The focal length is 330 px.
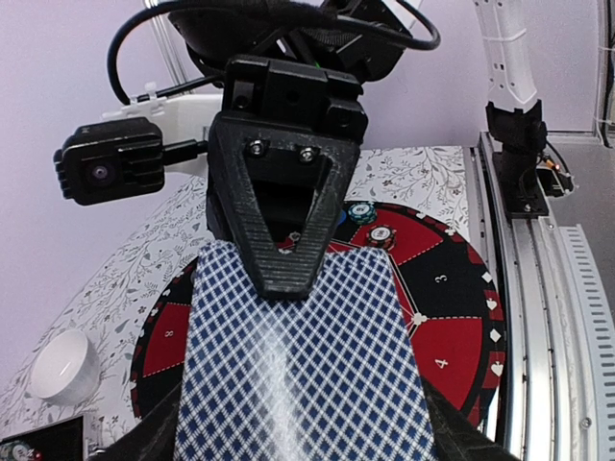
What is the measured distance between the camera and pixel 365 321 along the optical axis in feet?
0.295

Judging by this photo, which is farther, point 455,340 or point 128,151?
point 455,340

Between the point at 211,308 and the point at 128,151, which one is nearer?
the point at 211,308

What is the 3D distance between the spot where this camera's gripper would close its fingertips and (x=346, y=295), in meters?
0.033

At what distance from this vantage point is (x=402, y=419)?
2.67 inches

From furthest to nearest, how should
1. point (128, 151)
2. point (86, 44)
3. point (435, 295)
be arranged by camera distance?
point (86, 44) > point (435, 295) > point (128, 151)

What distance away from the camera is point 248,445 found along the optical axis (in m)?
0.062

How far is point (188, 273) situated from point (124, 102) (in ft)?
1.374

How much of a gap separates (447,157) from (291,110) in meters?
0.542

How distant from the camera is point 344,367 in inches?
3.10

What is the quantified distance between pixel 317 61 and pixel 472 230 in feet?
1.128

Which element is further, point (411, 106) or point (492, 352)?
point (411, 106)

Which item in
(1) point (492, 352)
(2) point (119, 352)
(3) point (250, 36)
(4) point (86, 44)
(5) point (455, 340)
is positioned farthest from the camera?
(4) point (86, 44)

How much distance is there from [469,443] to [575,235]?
0.445 meters

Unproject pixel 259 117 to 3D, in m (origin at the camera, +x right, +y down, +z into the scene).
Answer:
(-0.020, -0.048, 0.139)

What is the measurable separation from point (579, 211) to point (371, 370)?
0.495 metres

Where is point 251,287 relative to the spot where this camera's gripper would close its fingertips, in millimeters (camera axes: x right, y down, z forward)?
(-16, -33, 2)

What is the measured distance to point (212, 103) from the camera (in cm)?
15.2

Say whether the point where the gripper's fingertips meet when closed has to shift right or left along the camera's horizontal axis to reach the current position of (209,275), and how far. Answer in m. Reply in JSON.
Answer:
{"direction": "left", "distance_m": 0.029}

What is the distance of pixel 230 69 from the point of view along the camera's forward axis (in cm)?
13.0

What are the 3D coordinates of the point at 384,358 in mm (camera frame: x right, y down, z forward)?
(21, 35, 81)

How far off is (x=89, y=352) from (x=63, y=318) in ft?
0.856

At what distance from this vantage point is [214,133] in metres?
0.128

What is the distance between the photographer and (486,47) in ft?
1.087

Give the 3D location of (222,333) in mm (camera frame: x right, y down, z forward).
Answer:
(-22, 29, 83)

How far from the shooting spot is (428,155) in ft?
2.030

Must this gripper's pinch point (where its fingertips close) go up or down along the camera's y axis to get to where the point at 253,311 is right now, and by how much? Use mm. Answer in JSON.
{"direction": "up", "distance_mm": 28}
